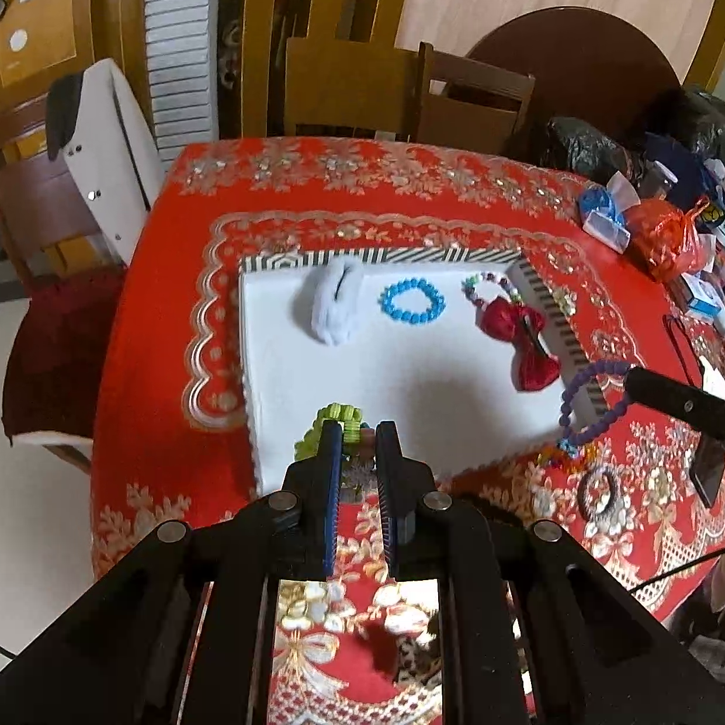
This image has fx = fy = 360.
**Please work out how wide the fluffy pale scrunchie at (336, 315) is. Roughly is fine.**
37 mm

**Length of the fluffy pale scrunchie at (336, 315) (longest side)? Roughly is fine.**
82 mm

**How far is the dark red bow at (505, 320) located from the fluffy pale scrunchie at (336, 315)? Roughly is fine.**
182 mm

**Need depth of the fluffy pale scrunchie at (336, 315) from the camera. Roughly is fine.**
292 mm

